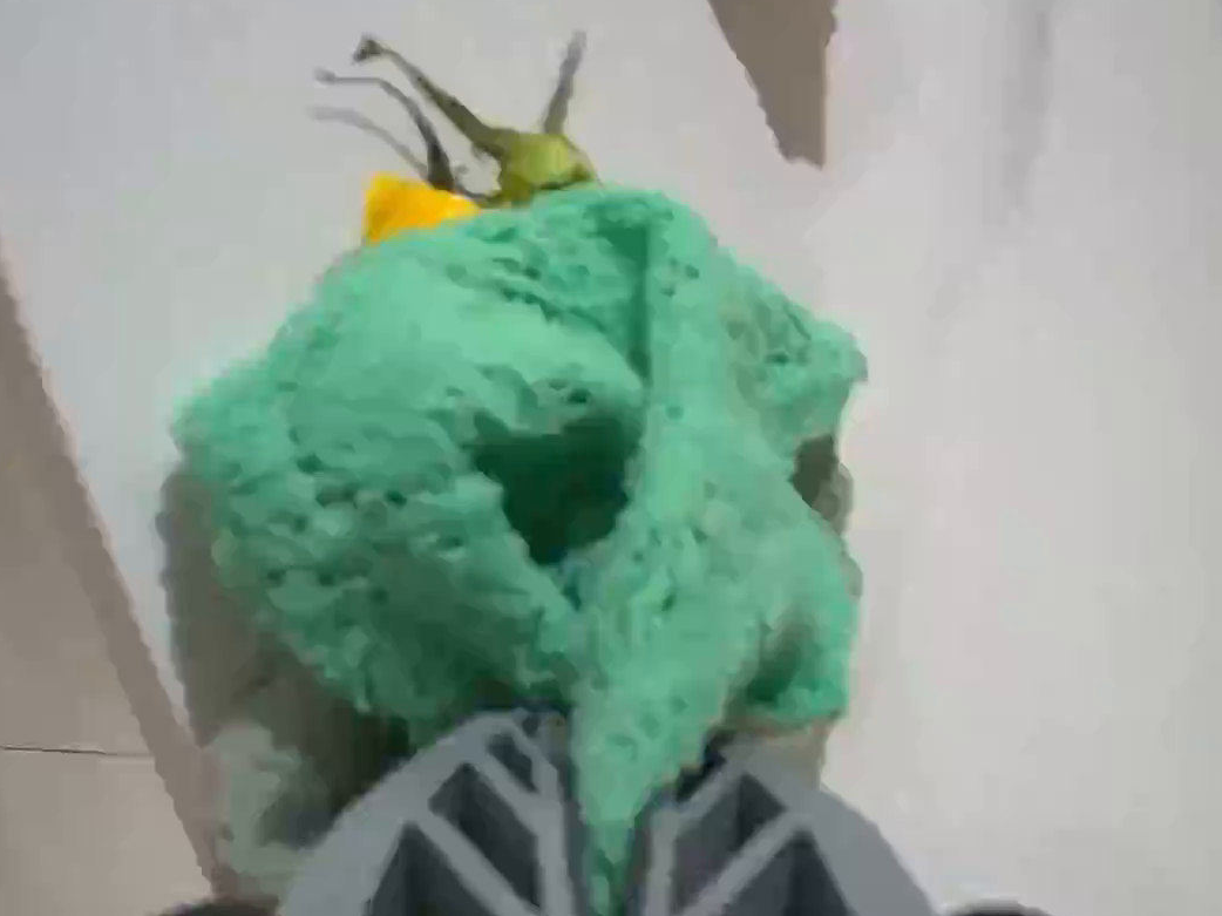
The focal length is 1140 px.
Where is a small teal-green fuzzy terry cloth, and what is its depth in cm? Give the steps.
Pixel: (502, 467)
Edge pixels: (347, 258), (784, 724)
Span in the image = √((784 - 347)² + (724 - 258)²) = 639 px
True span ≈ 6.3 cm
Distance = focal length · true span / span in the image = 1140 · 6.3 / 639 = 11.2 cm
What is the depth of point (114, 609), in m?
0.12
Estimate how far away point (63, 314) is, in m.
0.11
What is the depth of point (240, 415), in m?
0.11
